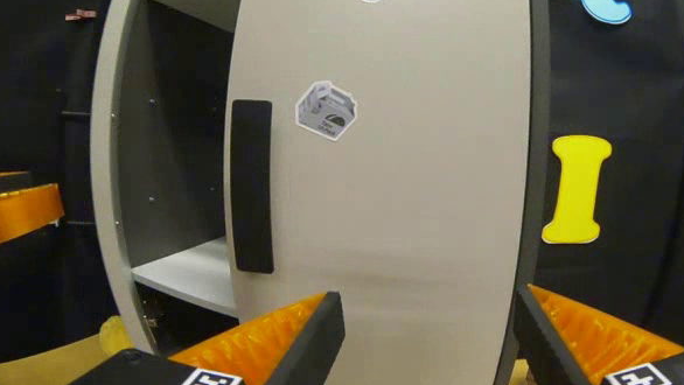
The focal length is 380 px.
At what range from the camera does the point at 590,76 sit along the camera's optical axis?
762mm

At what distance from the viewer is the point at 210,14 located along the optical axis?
51.4 cm

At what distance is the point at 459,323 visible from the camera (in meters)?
0.301

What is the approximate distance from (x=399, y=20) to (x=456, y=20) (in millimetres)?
46

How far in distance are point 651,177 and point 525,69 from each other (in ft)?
2.890

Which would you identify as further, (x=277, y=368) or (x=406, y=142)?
(x=406, y=142)

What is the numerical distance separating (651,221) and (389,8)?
3.413ft

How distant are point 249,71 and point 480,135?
18.7 centimetres

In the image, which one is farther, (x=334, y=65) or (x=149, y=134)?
(x=149, y=134)

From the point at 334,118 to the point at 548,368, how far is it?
0.747 feet

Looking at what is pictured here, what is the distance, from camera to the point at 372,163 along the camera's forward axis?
275 millimetres

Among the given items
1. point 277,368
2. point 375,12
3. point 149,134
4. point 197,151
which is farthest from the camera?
point 197,151

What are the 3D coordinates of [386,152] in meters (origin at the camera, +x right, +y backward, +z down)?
(0.033, -0.273, -0.034)

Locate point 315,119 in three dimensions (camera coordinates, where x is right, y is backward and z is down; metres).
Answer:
(-0.020, -0.270, -0.060)

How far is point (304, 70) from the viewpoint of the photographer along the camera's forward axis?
0.264m

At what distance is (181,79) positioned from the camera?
541mm

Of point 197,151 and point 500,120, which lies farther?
point 197,151

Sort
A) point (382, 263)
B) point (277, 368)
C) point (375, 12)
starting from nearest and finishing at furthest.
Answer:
point (277, 368) < point (375, 12) < point (382, 263)

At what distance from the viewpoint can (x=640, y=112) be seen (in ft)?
2.444

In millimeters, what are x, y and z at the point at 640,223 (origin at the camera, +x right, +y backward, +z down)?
(821, -809, 146)

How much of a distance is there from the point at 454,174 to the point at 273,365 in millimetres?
215

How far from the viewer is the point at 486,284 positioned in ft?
0.955

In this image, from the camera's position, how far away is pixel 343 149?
10.81 inches
